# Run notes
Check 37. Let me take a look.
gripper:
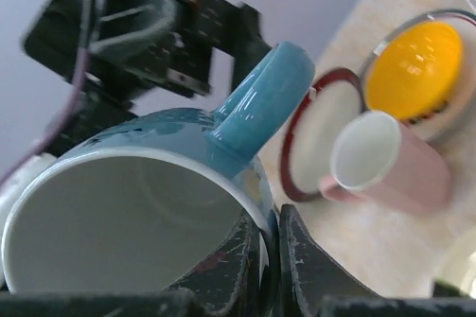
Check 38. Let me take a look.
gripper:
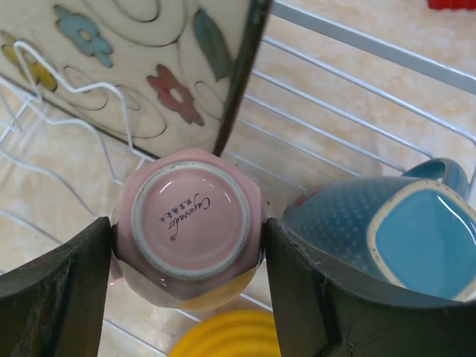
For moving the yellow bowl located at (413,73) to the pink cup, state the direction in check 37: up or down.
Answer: down
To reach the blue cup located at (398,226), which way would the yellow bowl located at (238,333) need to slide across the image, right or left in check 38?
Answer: right
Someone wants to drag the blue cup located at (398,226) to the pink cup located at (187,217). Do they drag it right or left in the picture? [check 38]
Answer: left
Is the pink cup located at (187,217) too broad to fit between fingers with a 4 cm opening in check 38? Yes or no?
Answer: Yes
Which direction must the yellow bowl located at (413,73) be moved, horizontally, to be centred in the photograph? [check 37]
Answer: left
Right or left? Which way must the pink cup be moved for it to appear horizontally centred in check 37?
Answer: left
